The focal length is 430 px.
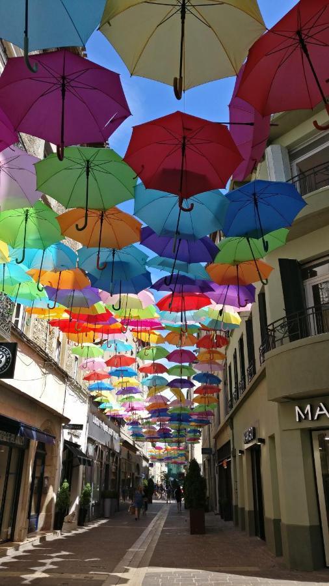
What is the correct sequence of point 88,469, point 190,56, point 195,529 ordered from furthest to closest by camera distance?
point 88,469 > point 195,529 > point 190,56

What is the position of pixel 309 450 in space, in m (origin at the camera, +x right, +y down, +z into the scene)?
(3.46, 3.75, 10.38)

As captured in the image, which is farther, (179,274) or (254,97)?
(179,274)

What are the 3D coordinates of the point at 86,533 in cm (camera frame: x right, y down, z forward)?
(-315, 975, 1762)

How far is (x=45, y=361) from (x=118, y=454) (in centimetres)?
2197

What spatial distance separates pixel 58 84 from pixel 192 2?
183 cm

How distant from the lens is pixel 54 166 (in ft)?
22.5

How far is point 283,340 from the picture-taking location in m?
11.6

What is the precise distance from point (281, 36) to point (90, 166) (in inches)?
130

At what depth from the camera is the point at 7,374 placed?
36.2 feet

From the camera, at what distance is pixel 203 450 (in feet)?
102

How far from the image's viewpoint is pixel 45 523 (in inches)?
660

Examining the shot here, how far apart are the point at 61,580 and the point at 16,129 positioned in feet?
28.1

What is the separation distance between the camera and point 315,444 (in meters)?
10.4

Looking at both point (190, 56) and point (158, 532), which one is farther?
point (158, 532)

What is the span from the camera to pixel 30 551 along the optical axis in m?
12.7

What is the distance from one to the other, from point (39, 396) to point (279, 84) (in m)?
13.1

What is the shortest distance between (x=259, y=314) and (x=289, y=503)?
592cm

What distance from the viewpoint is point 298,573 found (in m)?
9.31

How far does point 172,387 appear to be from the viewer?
2319cm

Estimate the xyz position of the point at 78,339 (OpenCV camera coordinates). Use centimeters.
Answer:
(-300, 163, 1524)

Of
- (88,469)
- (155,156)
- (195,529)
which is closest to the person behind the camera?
(155,156)

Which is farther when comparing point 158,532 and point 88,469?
point 88,469
